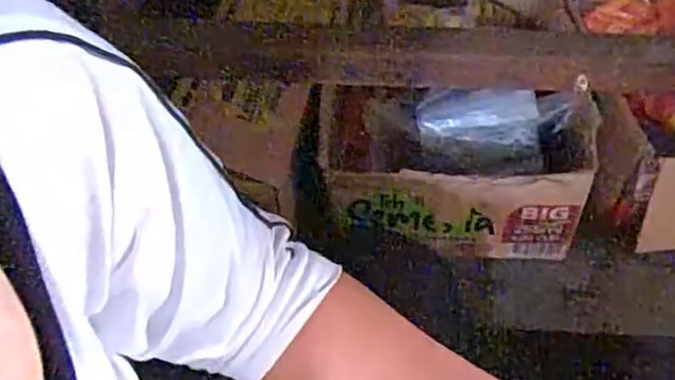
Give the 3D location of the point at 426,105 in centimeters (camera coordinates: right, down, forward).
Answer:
(9.1, -8.6, 70.5)

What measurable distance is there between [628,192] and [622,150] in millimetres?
44

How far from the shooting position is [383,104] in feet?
2.342

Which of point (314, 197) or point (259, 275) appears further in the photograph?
point (314, 197)

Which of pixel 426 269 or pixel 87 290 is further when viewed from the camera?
pixel 426 269

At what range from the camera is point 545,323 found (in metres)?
0.708

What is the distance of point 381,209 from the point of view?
661 millimetres

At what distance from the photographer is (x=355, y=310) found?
441 mm

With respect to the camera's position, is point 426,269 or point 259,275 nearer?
point 259,275

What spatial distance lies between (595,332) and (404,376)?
0.358m

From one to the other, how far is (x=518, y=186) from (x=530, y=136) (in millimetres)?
86

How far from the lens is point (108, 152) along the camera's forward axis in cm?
25.2

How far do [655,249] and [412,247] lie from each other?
0.825 ft

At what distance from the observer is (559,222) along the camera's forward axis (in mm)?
653

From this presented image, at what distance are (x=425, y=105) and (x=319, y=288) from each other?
31.9cm

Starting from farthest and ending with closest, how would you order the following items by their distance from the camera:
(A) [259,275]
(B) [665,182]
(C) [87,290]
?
(B) [665,182]
(A) [259,275]
(C) [87,290]

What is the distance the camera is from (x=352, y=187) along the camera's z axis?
0.637 m

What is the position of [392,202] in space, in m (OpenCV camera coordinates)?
(0.052, 0.012, 0.651)

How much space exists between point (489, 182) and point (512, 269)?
0.429 ft

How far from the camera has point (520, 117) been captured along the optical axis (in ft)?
2.222

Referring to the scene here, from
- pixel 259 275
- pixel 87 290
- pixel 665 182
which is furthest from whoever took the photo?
pixel 665 182

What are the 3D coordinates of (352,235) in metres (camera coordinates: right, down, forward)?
(0.015, 0.044, 0.674)

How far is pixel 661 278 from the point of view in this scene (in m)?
0.704
